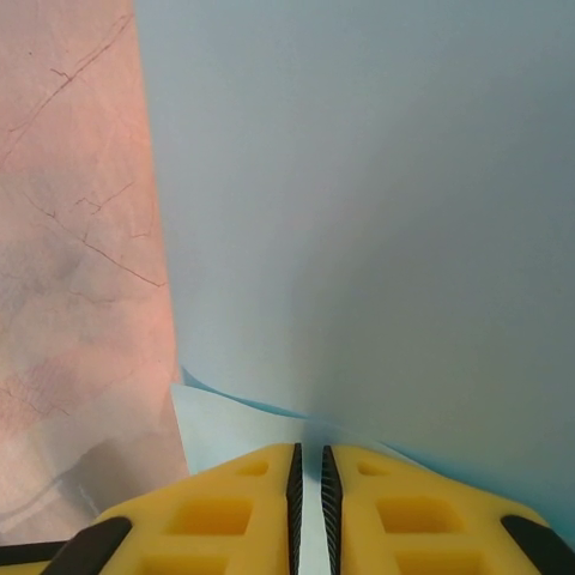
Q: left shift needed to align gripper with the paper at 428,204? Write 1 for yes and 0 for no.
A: 0
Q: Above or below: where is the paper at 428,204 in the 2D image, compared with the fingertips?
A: above
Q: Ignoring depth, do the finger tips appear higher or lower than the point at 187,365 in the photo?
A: lower
